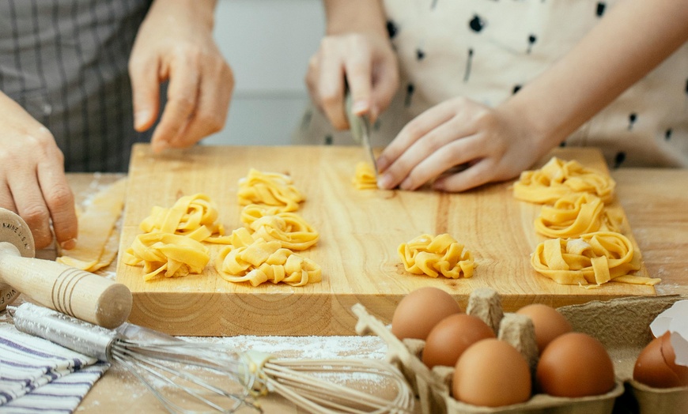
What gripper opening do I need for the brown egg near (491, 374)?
about 42mm
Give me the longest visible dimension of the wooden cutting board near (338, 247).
about 406mm
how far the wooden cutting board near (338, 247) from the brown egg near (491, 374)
about 257mm
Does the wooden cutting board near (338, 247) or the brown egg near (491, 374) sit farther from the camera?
the wooden cutting board
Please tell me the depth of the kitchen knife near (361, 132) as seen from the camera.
about 1009mm
